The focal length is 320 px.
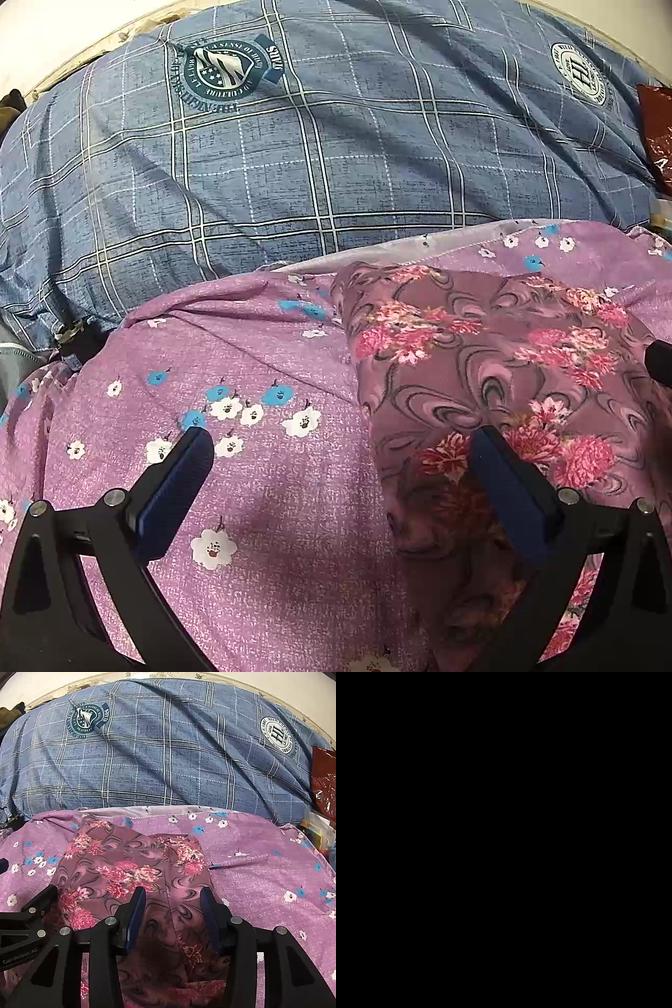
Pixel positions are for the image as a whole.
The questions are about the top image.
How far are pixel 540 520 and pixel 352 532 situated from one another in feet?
0.329

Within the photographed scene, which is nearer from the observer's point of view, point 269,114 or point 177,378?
point 177,378

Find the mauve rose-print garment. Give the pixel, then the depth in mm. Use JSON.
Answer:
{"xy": [466, 352], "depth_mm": 147}

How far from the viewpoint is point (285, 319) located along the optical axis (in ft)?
0.910

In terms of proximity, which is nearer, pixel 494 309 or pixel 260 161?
pixel 494 309

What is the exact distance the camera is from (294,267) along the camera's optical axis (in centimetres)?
32.8

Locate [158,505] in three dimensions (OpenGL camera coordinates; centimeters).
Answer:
(-4.8, -4.5, -6.7)

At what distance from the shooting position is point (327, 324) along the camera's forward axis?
26.9 cm

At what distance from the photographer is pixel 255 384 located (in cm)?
23.0

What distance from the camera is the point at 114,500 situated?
61 millimetres

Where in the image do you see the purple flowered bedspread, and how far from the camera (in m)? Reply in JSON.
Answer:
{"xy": [265, 372], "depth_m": 0.240}

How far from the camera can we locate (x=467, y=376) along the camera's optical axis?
0.138 m

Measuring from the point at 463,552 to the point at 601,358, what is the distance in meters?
0.125

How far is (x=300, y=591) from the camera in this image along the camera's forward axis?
4.29 inches

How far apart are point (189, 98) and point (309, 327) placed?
1.041 ft

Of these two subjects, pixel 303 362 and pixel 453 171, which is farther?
pixel 453 171

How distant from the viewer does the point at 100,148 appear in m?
0.274

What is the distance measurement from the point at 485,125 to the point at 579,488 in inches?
15.04

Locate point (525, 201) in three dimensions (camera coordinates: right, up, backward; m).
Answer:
(0.234, 0.167, -0.319)
